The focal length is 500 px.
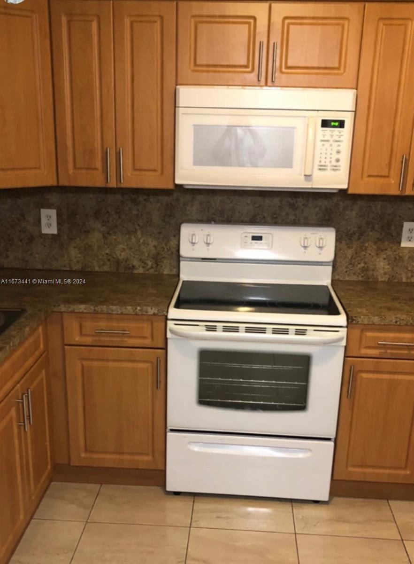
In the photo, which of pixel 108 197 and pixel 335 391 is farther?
pixel 108 197

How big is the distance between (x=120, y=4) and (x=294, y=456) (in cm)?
194

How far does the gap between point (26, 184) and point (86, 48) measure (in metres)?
0.59

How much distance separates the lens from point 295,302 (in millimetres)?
2141

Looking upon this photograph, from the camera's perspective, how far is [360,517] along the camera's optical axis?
6.93ft

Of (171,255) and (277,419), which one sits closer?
(277,419)

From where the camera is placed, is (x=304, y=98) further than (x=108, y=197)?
No

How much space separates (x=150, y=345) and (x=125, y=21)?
4.20 ft

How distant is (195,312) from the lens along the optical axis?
1986 mm

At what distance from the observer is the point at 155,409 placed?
211 cm

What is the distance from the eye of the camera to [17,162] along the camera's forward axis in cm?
196

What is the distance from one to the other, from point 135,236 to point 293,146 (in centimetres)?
90

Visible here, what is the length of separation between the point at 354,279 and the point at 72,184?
4.56 feet

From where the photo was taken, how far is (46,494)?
221 centimetres

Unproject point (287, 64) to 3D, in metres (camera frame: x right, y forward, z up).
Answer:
(0.32, 1.97, 0.85)

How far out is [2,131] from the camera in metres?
1.87

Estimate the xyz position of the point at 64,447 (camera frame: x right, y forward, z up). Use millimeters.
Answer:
(-624, 2195, -720)

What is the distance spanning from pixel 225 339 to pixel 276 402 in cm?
35

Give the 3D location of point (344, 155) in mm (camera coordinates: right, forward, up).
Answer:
(552, 2018, 507)

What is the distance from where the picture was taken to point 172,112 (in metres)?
2.04

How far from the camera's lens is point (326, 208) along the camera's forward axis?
94.4 inches
